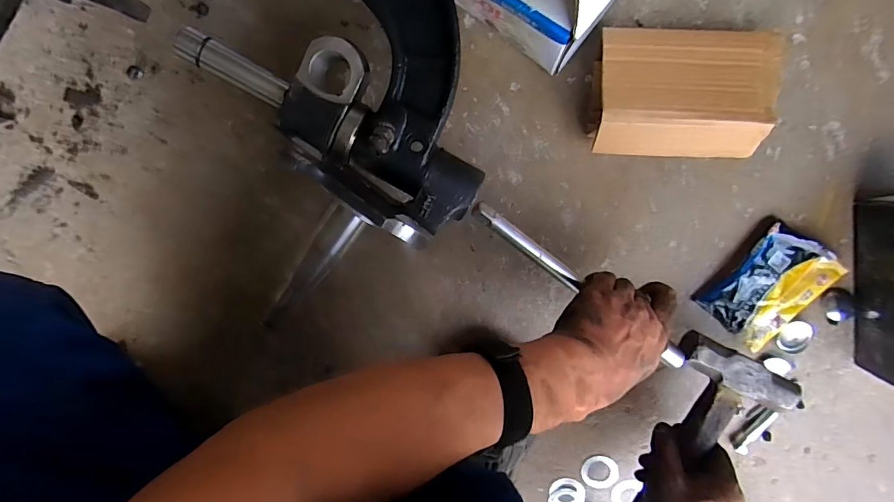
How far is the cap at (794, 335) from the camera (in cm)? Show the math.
Opposite edges: (776, 336), (812, 336)
Physical size ≈ 3.8 cm
Apparent size = 812 - 776 = 36 px
Focal length ≈ 440 px
Distance from the camera = focal length · physical size / apparent size = 440 · 3.8 / 36 = 46.4 cm
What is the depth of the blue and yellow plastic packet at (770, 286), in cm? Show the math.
Opposite edges: (724, 328), (818, 241)
Physical size ≈ 13.1 cm
Apparent size = √((818 - 724)² + (328 - 241)²) = 128 px
Distance from the camera = focal length · physical size / apparent size = 440 · 13.1 / 128 = 45.0 cm
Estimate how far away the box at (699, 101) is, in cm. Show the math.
Opposite edges: (600, 90), (779, 90)
Physical size ≈ 16.9 cm
Apparent size = 779 - 600 = 179 px
Distance from the camera = focal length · physical size / apparent size = 440 · 16.9 / 179 = 41.5 cm
